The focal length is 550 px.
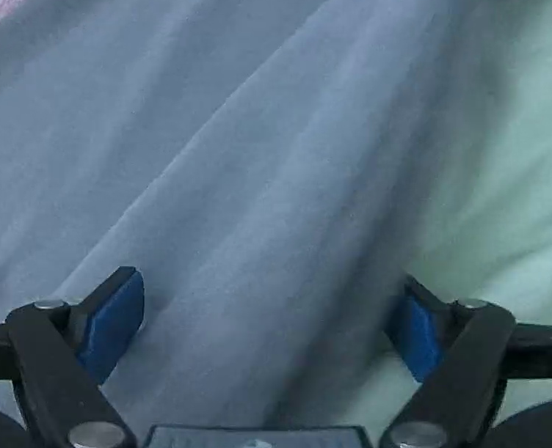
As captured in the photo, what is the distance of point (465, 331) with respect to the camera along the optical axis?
0.096 meters

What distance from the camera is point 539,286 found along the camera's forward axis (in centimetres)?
17.1

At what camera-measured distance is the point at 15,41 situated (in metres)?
0.297

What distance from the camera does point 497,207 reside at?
0.609 feet

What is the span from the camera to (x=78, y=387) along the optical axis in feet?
0.256

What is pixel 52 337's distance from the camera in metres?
0.092

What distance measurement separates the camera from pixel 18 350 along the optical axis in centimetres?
8.7
